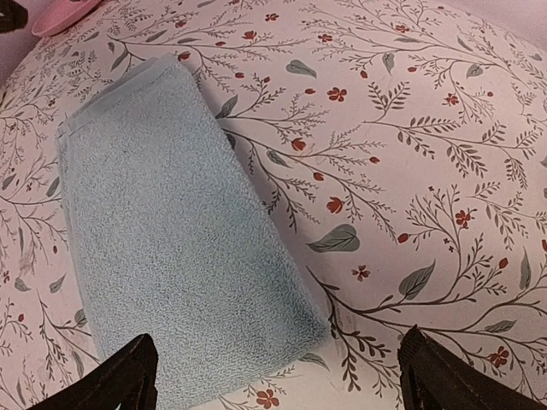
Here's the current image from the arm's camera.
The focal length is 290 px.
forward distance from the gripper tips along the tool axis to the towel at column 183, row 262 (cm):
9.4
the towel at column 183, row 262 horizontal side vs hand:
left
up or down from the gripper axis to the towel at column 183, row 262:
down
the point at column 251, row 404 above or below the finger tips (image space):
below
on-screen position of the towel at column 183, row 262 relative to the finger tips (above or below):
above
